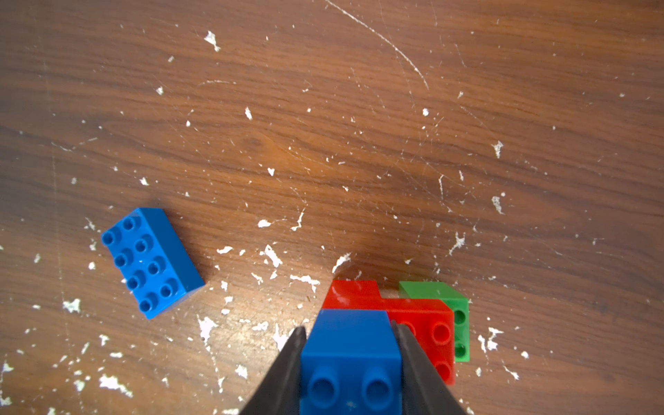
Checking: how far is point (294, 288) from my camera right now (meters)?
0.168
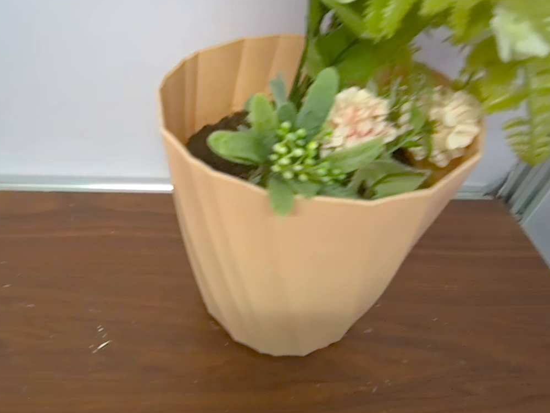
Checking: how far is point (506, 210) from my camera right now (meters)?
0.502
